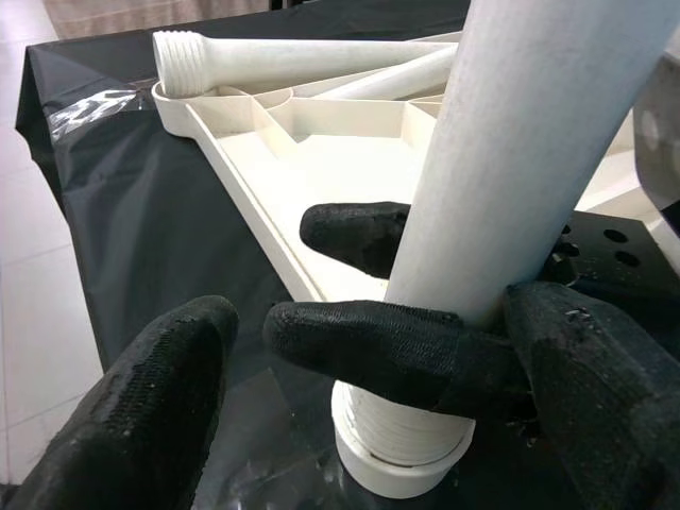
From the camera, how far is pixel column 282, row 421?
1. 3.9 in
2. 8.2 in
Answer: 2
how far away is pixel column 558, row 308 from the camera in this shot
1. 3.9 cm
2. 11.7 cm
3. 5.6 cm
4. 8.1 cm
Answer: 4
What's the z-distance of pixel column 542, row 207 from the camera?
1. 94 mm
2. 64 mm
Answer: 1
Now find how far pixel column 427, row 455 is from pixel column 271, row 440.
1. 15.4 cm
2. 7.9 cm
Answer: 2
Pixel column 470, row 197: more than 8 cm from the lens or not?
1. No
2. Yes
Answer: 2
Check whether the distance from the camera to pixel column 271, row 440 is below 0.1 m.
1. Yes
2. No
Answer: 2
